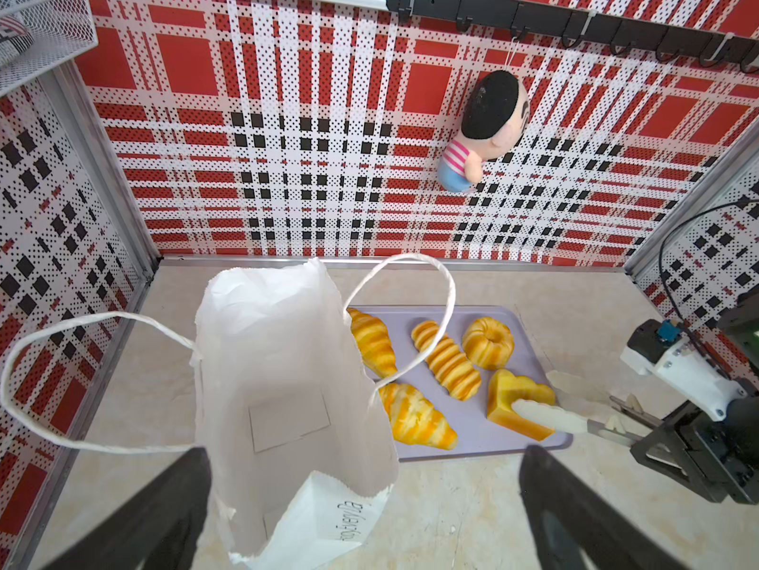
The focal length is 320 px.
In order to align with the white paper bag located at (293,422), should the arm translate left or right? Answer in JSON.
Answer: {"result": "left"}
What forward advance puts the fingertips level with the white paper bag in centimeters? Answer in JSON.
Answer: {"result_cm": 27.5}
